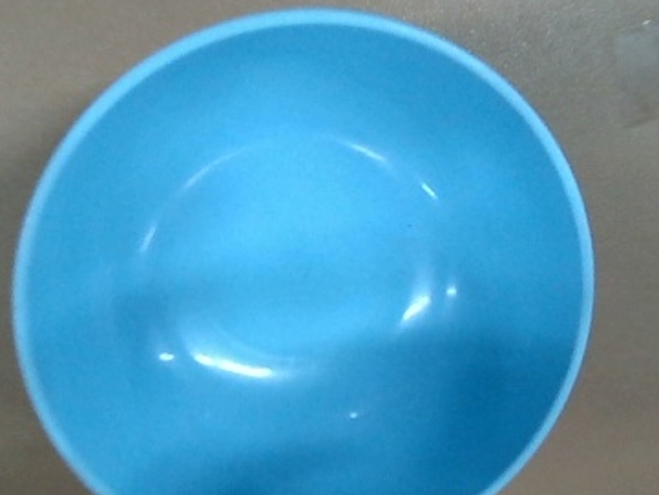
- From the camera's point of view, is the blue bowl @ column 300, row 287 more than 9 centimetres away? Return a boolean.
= true
